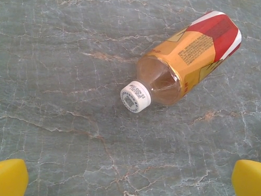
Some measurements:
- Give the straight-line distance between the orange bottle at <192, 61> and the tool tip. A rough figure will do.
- 16 cm
